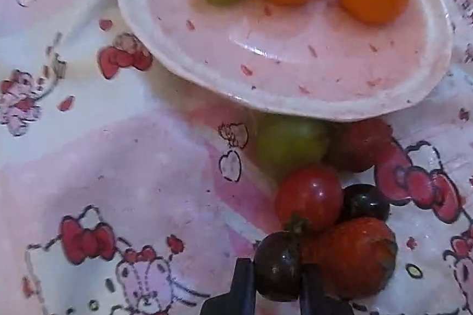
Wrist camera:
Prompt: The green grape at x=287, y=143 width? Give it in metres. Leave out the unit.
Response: 0.030

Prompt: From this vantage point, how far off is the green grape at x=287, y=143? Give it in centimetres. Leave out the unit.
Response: 13.8

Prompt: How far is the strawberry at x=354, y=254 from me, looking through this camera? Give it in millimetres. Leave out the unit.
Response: 123

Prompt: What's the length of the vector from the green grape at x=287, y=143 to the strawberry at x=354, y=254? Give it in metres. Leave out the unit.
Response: 0.052

